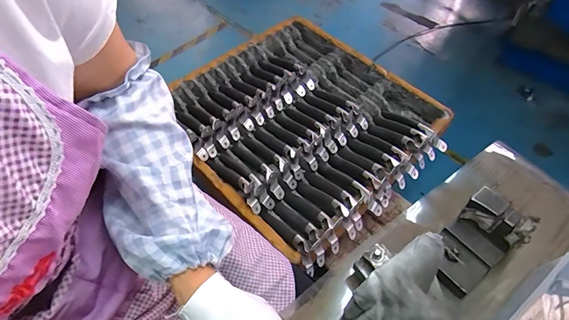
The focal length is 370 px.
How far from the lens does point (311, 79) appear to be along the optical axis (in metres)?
0.95

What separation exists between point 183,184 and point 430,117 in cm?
74.9

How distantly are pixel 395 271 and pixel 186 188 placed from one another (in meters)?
0.22

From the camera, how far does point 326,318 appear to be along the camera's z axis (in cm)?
39.8

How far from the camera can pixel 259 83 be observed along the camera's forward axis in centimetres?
94.1

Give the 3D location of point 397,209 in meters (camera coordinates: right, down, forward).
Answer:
(0.290, 0.127, 0.940)

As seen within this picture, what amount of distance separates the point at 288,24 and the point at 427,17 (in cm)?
141.6

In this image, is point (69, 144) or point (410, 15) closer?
point (69, 144)

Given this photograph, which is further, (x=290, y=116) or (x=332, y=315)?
(x=290, y=116)

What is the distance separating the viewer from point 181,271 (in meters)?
0.33

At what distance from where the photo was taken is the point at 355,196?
29.42 inches

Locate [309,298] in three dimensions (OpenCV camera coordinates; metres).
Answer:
(0.028, 0.154, 0.407)

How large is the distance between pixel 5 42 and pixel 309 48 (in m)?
0.93

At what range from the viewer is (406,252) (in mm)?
363

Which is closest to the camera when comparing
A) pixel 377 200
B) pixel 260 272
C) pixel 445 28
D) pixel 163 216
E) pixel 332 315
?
pixel 163 216

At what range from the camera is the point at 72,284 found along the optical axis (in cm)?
34.2

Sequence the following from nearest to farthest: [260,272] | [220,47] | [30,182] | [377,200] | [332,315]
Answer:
[30,182]
[332,315]
[260,272]
[377,200]
[220,47]

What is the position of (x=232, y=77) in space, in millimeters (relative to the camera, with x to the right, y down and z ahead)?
(-138, -220, 979)

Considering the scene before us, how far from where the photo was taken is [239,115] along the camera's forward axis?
86.2cm

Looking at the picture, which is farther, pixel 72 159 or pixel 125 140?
pixel 125 140

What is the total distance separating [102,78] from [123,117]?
0.141ft

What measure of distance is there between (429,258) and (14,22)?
37.8 centimetres

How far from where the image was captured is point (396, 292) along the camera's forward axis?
1.159 ft
